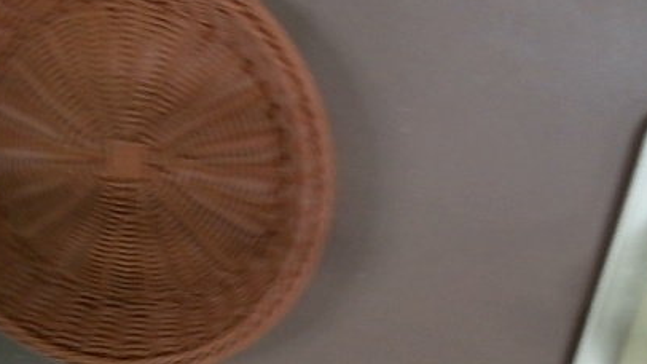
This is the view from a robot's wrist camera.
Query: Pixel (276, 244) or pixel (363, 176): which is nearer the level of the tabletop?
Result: pixel (363, 176)
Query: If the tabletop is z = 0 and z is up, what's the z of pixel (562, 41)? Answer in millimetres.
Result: ~0 millimetres
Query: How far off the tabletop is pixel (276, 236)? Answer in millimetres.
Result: ~24 millimetres
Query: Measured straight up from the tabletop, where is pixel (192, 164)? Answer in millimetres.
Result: ~16 millimetres
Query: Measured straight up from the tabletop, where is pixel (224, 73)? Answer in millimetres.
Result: ~15 millimetres
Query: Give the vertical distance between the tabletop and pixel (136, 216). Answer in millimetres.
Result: ~15 millimetres
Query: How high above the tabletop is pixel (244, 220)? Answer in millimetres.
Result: ~15 millimetres
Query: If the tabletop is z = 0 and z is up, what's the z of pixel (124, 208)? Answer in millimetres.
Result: ~15 millimetres
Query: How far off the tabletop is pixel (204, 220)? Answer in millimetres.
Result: ~16 millimetres
